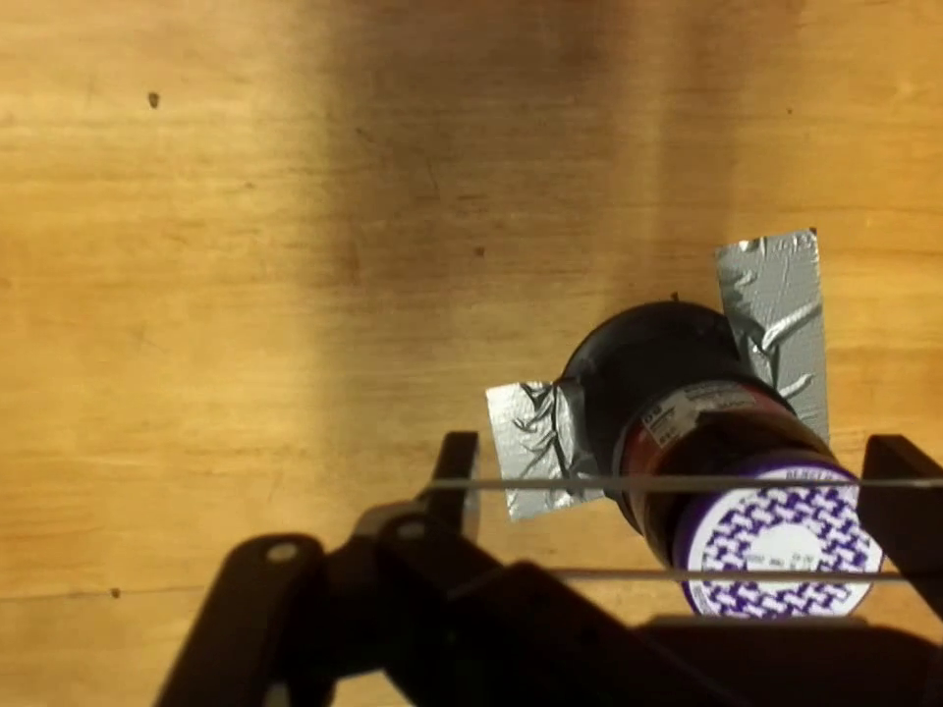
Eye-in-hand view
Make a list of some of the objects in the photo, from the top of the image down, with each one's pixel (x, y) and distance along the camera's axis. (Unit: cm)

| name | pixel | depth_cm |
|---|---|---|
| silver duct tape | [769, 287] | 33.7 |
| black round holder | [667, 388] | 27.6 |
| silver duct tape | [536, 428] | 34.4 |

